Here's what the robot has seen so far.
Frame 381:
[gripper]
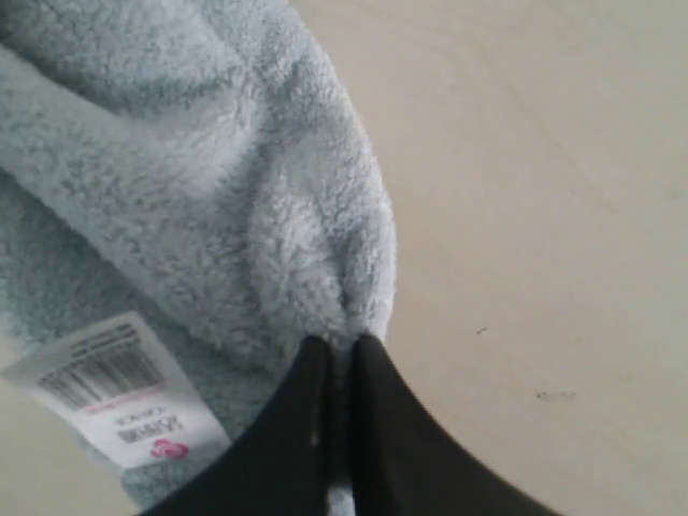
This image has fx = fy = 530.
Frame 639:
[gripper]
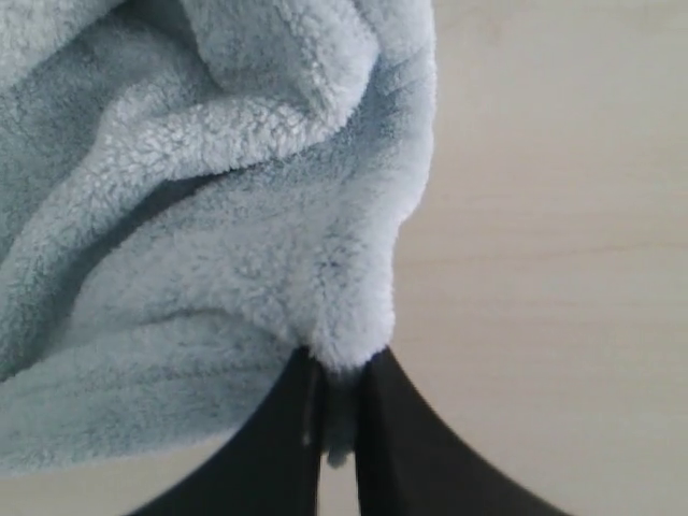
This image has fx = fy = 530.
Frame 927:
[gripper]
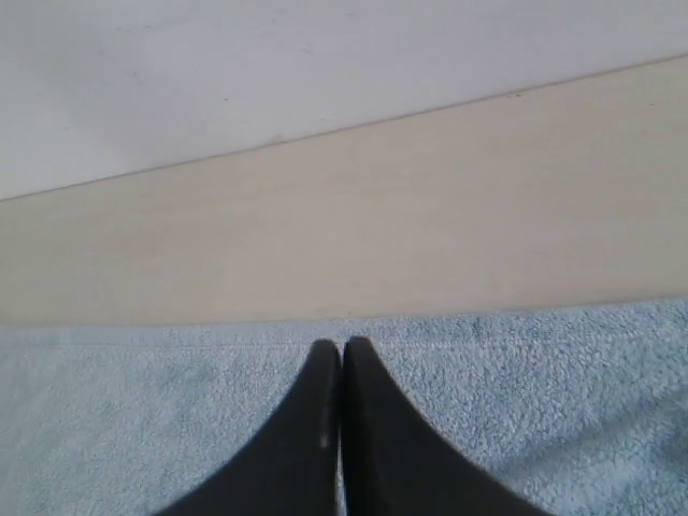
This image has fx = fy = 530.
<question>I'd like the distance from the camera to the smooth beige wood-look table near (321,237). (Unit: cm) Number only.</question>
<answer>42</answer>
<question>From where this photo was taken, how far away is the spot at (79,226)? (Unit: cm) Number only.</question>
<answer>59</answer>
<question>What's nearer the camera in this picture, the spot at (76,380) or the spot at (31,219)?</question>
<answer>spot at (76,380)</answer>
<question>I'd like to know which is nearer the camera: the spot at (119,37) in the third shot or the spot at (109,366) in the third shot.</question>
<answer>spot at (119,37) in the third shot</answer>
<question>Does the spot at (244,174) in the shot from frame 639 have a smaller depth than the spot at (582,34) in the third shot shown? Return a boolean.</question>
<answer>True</answer>
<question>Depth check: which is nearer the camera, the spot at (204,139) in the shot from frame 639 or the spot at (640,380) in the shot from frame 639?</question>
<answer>spot at (204,139) in the shot from frame 639</answer>
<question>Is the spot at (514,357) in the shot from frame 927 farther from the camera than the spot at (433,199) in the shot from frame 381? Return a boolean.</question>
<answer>True</answer>
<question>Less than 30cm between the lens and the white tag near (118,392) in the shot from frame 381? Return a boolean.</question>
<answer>True</answer>
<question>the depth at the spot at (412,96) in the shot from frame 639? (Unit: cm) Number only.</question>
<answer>14</answer>
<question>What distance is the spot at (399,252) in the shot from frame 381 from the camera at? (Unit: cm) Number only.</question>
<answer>15</answer>
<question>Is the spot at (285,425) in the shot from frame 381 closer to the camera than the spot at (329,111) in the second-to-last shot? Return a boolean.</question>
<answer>True</answer>
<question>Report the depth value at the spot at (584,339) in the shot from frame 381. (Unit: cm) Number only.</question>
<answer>14</answer>
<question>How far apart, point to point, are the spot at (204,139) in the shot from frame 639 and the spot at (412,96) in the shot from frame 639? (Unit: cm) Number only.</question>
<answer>6</answer>
